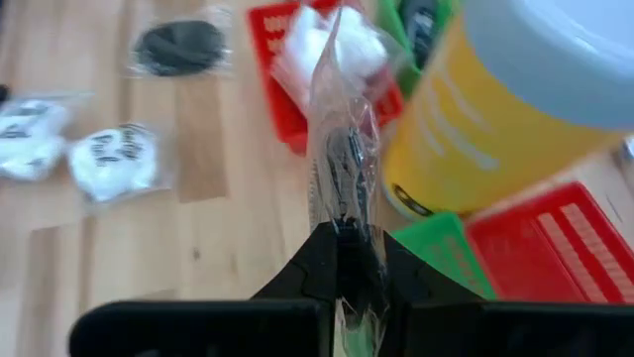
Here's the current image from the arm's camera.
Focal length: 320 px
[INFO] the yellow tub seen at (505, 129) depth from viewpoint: 5.8 inches
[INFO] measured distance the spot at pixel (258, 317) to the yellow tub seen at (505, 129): 5.9 inches
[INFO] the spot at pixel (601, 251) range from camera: 10.1 inches
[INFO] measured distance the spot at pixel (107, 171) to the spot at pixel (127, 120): 3.1 inches
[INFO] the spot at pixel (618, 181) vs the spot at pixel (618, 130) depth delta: 7.7 inches
